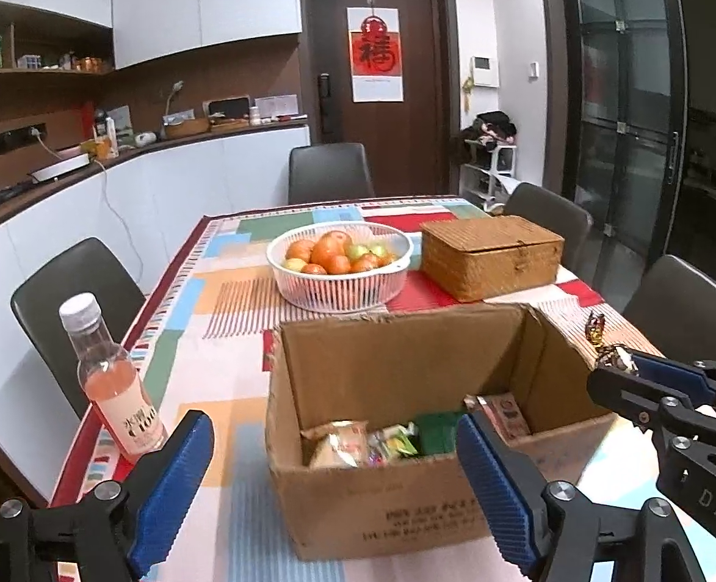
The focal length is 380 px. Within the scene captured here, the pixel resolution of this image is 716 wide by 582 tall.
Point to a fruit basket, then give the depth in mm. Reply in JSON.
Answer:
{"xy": [339, 265], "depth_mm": 593}

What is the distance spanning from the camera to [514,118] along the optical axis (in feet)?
6.66

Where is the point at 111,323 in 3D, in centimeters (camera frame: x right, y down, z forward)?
(-58.9, 6.9, 75.8)

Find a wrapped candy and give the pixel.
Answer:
(608, 344)

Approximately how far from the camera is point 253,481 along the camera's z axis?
0.33 meters

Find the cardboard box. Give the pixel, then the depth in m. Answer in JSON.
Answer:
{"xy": [437, 427], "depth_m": 0.352}

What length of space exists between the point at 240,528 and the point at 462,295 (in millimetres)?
486

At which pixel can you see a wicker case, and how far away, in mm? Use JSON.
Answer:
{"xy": [492, 256], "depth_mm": 596}

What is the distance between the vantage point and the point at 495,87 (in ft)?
6.92

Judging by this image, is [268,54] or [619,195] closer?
[619,195]

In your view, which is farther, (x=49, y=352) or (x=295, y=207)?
(x=295, y=207)

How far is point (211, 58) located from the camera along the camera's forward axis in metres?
1.77

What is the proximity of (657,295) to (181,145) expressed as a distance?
6.766 feet

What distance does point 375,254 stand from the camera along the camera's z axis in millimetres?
655

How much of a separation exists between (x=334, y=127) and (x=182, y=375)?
217.6 cm

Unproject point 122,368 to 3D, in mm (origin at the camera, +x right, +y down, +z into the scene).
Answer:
(-227, 72, 306)

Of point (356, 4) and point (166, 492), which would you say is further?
point (356, 4)

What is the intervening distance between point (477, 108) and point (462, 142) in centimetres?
27.1

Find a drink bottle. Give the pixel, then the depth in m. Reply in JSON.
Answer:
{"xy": [116, 384], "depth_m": 0.296}

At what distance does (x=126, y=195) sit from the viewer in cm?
147.0

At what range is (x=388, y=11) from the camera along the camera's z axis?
6.444 ft

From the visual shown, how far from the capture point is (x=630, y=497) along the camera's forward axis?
0.889ft
